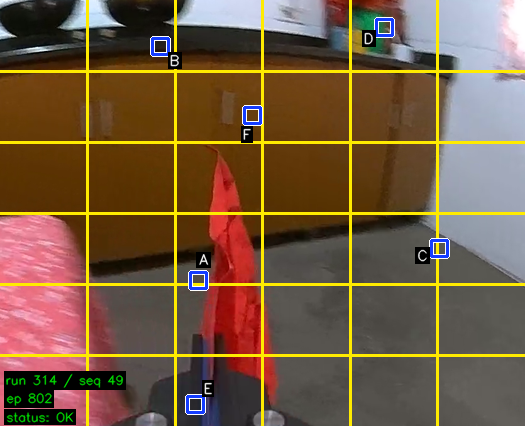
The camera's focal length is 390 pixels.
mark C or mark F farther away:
Mark C
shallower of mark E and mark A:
Mark E
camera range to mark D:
1.71 meters
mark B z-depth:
1.03 meters
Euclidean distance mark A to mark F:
0.57 meters
